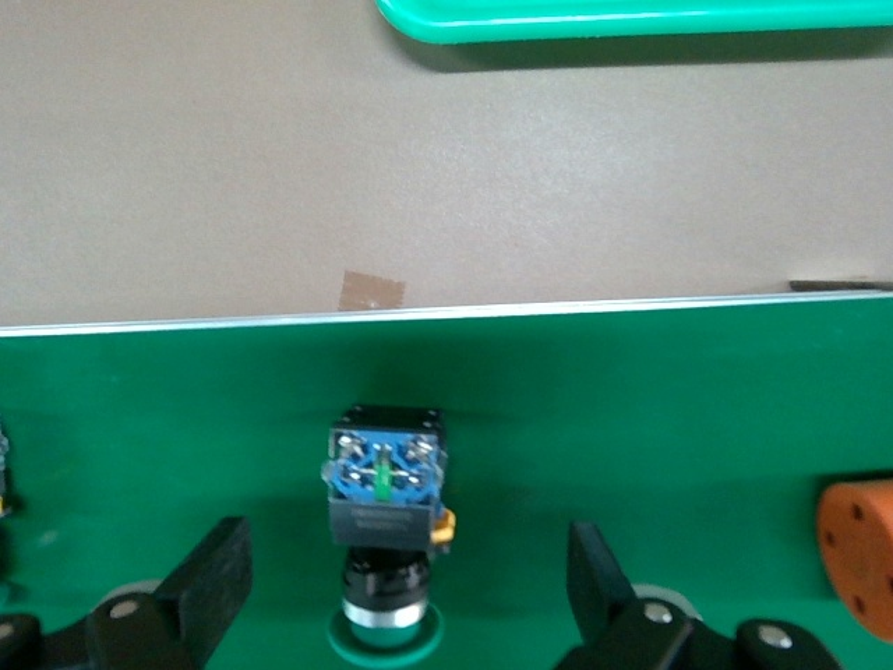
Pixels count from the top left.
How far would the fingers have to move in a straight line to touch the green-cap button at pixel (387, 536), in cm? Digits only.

1.1

